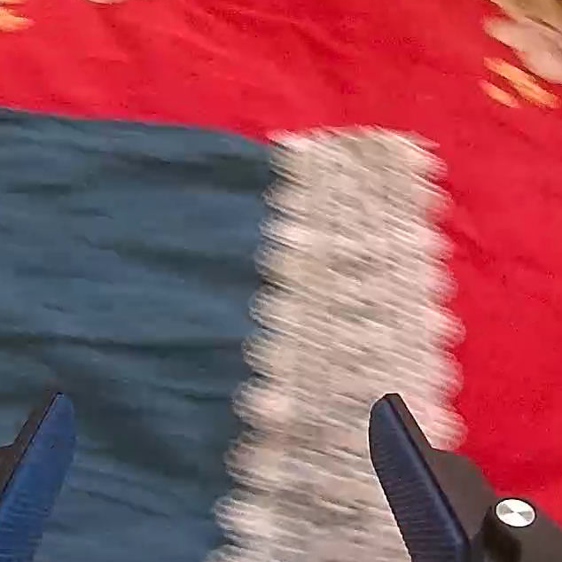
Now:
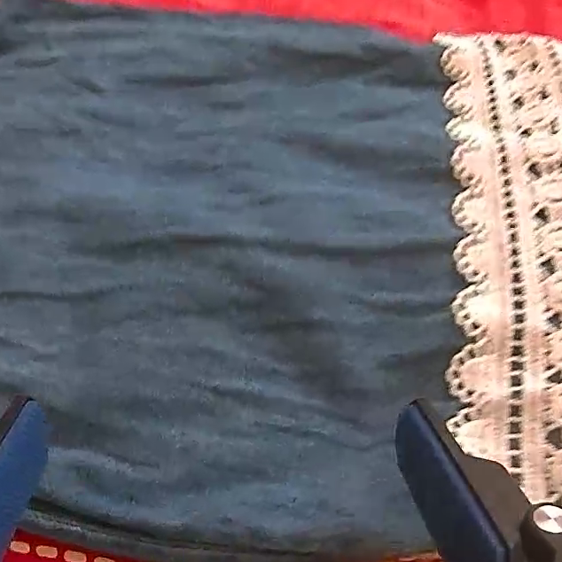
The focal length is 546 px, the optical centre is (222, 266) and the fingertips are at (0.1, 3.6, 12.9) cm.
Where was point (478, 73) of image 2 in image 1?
[310, 175]
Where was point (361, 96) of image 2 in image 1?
[199, 201]
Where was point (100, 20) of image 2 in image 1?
out of view
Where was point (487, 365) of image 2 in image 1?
[264, 452]
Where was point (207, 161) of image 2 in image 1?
[62, 264]
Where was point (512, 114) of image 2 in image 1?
[336, 216]
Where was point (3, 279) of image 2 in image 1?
out of view
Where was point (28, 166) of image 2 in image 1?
out of view
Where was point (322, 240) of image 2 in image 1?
[141, 338]
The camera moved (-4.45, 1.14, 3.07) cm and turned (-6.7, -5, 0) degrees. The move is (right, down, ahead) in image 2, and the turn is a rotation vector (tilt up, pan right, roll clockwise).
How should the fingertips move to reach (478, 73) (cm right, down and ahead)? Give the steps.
In image 1: (310, 175)
Lens distortion: too large to triangulate
Estimated depth ≈ 19.7 cm
Right of the camera ≈ 10.6 cm
Down from the camera ≈ -8.0 cm
Offset = (right, down, depth) − fingertips = (10.6, -8.0, 19.7) − (0.1, 3.6, 12.9) = (10.5, -11.6, 6.8) cm
Would closing now pinch that exact spot? no
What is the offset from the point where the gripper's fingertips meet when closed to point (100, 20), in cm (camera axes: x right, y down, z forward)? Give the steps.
In image 1: out of view, so can't triangulate
Estimated depth ≈ 25.0 cm
Right of the camera ≈ -6.1 cm
Down from the camera ≈ -12.4 cm
Offset = (right, down, depth) − fingertips = (-6.1, -12.4, 25.0) − (0.1, 3.6, 12.9) = (-6.2, -16.0, 12.1) cm
Would closing now pinch that exact spot? no
